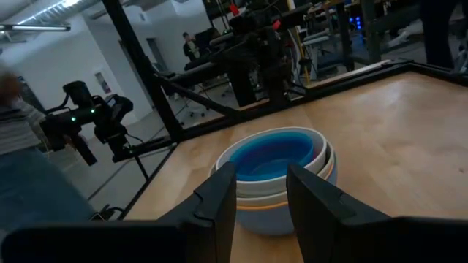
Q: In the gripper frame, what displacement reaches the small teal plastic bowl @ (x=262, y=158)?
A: Using the gripper's own axes, the move from the fingertips to the small teal plastic bowl @ (x=262, y=158) is 34 mm to the right, 119 mm down and 251 mm forward.
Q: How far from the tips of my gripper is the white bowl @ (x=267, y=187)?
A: The gap from the gripper tips to the white bowl @ (x=267, y=187) is around 162 mm.
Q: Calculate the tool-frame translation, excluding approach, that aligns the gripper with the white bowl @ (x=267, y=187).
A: The alignment correction needed for the white bowl @ (x=267, y=187) in the gripper's frame is 25 mm to the right and 94 mm down.
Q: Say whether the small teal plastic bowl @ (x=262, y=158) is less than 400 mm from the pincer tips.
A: Yes.
